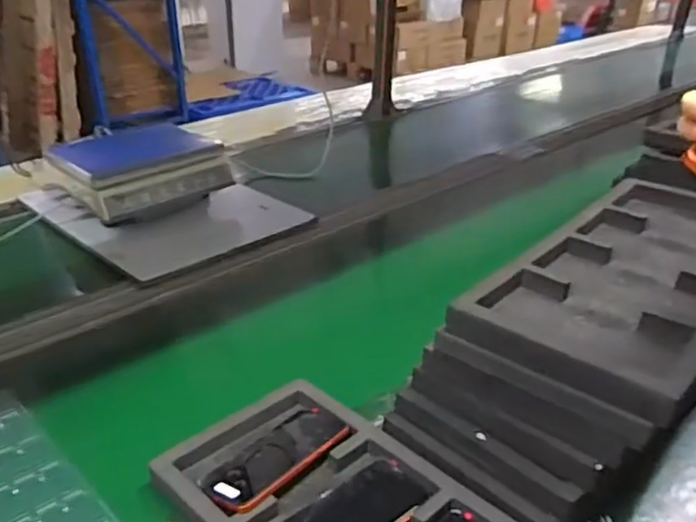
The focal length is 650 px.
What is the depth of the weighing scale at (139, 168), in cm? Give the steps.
Edges: (63, 188), (224, 146)
Actual size ≈ 34.8 cm
Size in the image = √((224 - 63)² + (188 - 146)²) = 166 px
Depth = focal length × actual size / size in the image = 650 × 34.8 / 166 = 136.3 cm
